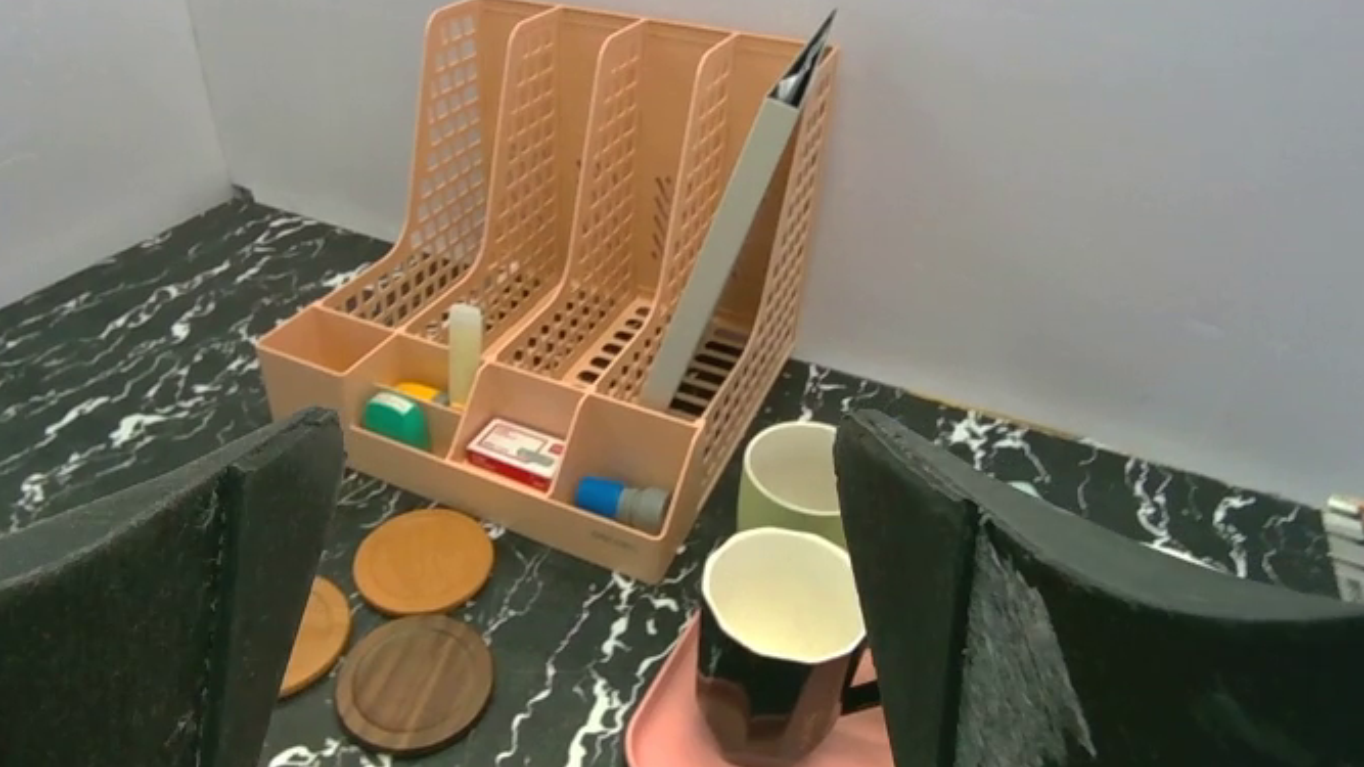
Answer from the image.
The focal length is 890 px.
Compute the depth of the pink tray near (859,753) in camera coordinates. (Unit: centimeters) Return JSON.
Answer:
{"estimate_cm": 47.8}
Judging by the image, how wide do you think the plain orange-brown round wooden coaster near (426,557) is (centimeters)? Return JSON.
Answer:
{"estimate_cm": 8.9}
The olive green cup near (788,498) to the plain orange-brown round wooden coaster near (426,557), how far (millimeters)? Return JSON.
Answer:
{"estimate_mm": 239}
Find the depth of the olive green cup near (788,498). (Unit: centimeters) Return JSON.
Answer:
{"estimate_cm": 54.5}
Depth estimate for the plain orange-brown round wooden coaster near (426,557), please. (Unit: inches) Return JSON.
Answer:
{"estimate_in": 23.0}
